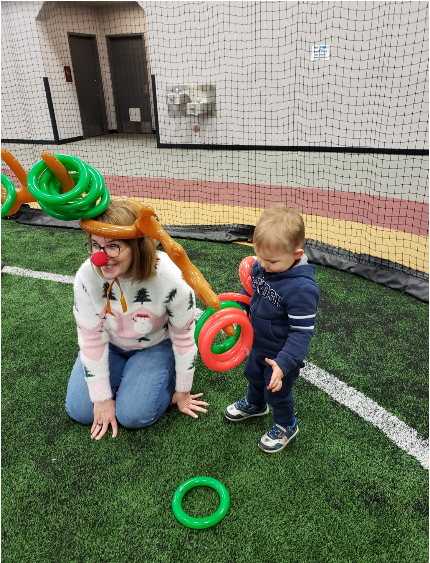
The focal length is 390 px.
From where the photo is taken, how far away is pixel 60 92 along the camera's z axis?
10.8 metres

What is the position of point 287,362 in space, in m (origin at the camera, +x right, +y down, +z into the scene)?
(0.31, 0.34, 1.67)

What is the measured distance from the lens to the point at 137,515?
181cm

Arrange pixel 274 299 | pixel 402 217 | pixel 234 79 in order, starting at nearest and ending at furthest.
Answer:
pixel 274 299, pixel 402 217, pixel 234 79

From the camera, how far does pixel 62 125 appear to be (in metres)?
10.9

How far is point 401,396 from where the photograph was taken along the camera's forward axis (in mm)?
2418

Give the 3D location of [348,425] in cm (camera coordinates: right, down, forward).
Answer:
(76, 81, 223)

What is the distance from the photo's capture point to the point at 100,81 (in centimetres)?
1272

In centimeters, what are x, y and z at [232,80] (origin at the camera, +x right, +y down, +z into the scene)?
(39, -435, 852)

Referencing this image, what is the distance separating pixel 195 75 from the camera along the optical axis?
348 inches

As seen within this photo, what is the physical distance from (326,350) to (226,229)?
2397mm

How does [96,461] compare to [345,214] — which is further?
[345,214]

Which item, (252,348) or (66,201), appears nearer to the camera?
(66,201)

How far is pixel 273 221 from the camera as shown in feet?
5.19

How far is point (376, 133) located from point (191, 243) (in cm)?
525

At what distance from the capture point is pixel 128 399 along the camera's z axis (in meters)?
2.19

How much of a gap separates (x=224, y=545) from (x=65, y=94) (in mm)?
11989

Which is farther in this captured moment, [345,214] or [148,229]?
[345,214]

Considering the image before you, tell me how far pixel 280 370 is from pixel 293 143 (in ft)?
25.6

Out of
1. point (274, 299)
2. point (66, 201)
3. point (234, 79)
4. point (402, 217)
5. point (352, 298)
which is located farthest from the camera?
point (234, 79)

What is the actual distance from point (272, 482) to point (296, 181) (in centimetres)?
613

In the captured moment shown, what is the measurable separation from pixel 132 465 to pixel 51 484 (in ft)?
1.31

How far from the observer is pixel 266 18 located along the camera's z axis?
774 cm
